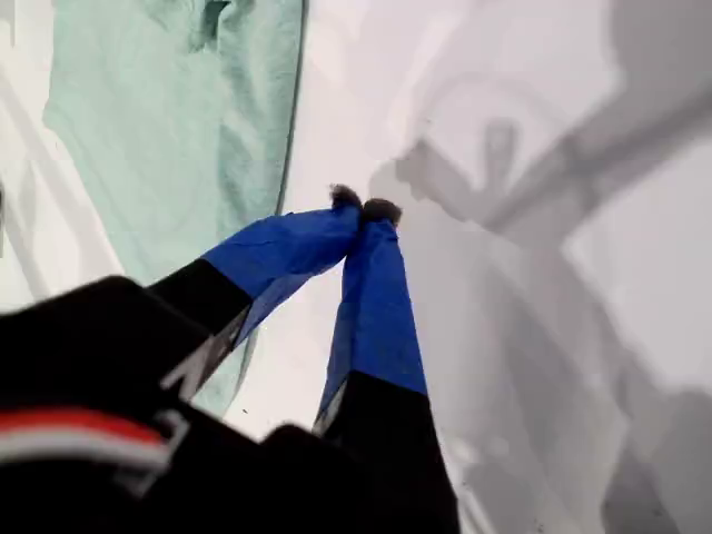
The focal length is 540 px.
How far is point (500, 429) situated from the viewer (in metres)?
0.184

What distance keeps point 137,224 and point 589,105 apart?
283 millimetres

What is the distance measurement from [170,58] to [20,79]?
277mm

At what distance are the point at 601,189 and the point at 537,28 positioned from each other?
0.049 m

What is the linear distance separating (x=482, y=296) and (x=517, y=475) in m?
0.061

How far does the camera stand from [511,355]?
0.580ft

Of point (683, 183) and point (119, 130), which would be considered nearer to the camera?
point (683, 183)

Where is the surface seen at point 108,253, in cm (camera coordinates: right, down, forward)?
(-17.6, -1.0, 39.6)

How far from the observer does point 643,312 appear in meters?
0.147

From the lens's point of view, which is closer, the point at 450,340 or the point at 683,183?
the point at 683,183

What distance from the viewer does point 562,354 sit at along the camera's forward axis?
165 mm

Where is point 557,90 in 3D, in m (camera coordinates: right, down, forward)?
(0.057, -0.049, 0.153)

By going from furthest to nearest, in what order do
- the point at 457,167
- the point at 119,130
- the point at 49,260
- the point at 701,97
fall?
the point at 49,260, the point at 119,130, the point at 457,167, the point at 701,97

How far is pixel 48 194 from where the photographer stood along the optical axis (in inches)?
18.25

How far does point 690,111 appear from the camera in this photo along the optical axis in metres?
0.132

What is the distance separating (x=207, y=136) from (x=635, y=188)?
0.198 metres

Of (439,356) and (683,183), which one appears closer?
(683,183)

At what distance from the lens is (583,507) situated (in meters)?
0.168

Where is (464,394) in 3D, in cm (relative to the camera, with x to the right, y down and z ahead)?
(3.9, 4.5, 19.3)

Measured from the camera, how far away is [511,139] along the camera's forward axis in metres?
0.165

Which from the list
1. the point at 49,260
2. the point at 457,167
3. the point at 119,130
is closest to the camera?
the point at 457,167

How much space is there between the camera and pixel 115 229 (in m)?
0.373
